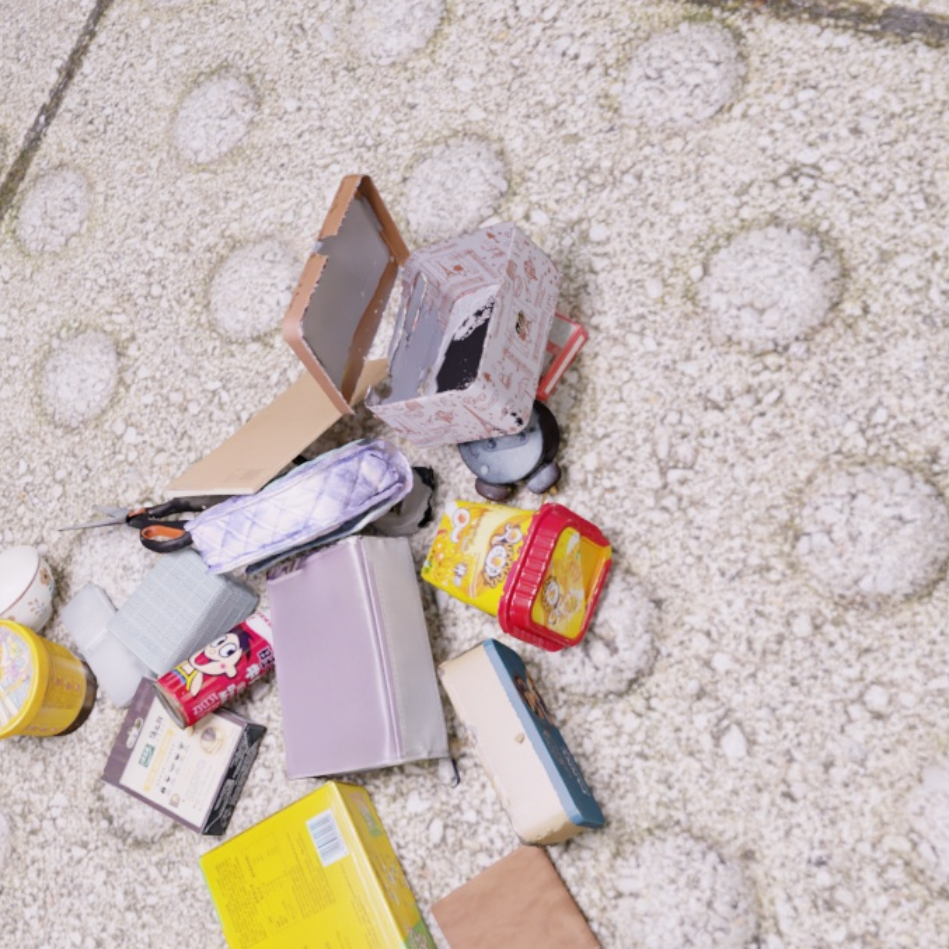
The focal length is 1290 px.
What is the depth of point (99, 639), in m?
1.322
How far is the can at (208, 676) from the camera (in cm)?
120.6
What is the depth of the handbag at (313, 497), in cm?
116.6
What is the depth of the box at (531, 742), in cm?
106.3
